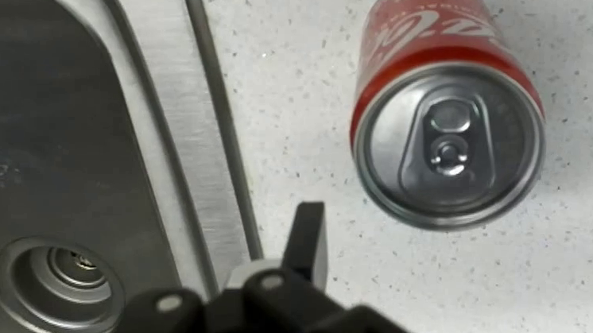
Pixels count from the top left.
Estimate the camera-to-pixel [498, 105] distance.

0.152 meters

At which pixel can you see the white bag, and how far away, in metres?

Not found

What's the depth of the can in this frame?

0.159 meters

